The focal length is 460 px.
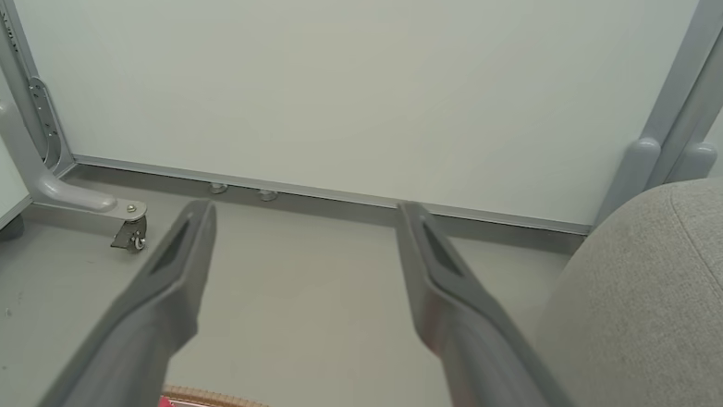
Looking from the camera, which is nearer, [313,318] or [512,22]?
[512,22]

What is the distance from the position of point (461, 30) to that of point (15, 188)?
0.673 metres

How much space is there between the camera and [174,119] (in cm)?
67.1

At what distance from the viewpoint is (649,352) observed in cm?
31.2

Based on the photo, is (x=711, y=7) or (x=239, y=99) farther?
(x=239, y=99)

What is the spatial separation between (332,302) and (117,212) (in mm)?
355

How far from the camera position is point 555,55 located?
55.7 cm

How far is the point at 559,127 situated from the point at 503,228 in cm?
22.0

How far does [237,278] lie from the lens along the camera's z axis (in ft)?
2.152

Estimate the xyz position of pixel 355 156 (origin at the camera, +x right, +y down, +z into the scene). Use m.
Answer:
(-0.010, -0.069, 0.676)

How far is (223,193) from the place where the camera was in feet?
2.655

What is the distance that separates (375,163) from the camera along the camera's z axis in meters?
0.678

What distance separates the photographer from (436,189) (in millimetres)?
694

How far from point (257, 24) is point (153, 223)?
1.256 ft

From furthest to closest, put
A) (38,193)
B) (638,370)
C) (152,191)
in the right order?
1. (152,191)
2. (38,193)
3. (638,370)

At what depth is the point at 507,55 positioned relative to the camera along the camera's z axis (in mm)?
562

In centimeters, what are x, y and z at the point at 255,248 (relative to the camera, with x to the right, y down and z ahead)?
(-16.9, 7.2, 70.8)
